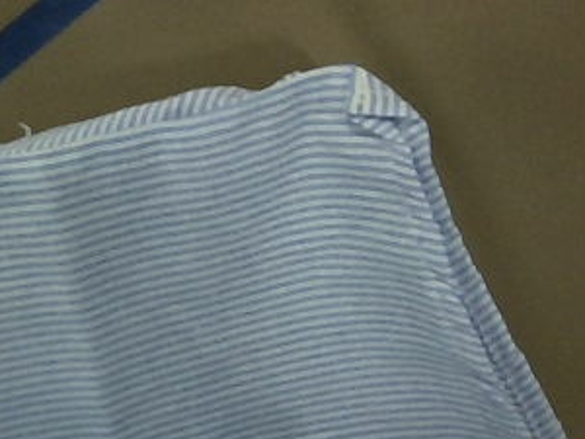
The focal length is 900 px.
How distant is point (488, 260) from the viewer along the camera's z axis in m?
0.24

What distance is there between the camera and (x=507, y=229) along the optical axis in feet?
0.78

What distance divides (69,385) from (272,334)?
0.05m

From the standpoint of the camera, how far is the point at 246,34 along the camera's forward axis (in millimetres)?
224

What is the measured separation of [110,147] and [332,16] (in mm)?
64

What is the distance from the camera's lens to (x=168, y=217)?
0.713 feet

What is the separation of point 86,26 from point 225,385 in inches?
3.75

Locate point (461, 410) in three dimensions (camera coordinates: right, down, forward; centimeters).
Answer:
(4.0, 4.5, 22.6)

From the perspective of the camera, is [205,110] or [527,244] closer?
[205,110]

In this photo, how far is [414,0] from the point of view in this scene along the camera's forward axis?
22.5 cm

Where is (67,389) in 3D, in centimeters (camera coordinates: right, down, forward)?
(-5.6, 4.2, 22.3)

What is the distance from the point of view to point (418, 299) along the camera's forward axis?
0.22 meters

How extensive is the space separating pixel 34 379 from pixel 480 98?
5.18 inches

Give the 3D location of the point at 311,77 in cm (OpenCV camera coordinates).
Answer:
(0.4, -3.4, 21.3)

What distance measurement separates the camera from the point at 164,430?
22.4 centimetres

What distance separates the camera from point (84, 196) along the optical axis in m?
0.22

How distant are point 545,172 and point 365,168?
49 mm

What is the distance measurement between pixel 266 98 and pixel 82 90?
0.05m

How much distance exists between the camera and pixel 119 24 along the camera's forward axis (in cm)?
22.0
